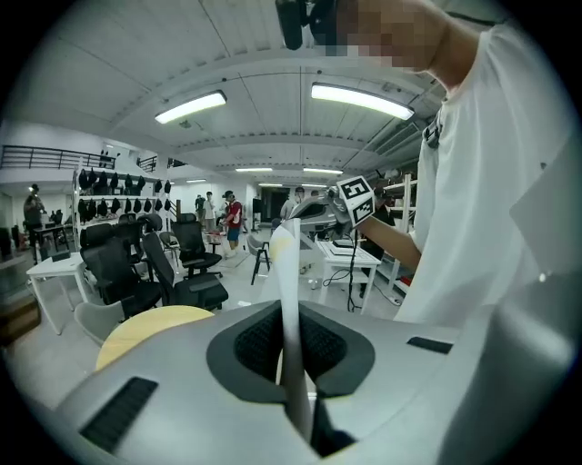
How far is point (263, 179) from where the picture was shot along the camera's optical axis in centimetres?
478.4

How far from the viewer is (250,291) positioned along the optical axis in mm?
2021

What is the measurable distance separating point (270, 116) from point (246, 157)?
7.490ft

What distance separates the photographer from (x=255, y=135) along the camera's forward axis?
2706 mm

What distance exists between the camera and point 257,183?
15.952 ft

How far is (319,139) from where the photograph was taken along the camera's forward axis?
2650mm

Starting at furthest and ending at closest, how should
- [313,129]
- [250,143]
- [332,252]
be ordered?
[250,143] → [313,129] → [332,252]

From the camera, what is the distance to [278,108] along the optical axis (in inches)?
71.03

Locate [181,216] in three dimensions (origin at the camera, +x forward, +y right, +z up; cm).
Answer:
(186.3, -172.6, 25.9)

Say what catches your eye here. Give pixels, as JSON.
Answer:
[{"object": "tablecloth", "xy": [289, 309]}]

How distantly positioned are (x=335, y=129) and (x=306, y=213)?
9.655ft

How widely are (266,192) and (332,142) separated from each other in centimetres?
299.7

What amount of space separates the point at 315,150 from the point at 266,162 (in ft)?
6.194

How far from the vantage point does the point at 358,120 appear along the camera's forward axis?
184.1 centimetres

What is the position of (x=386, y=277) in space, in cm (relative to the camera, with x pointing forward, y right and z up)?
(256.7, 214.1, -98.5)

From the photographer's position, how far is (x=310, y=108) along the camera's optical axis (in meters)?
1.744

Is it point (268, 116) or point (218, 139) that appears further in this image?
point (218, 139)

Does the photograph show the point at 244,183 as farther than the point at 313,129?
Yes
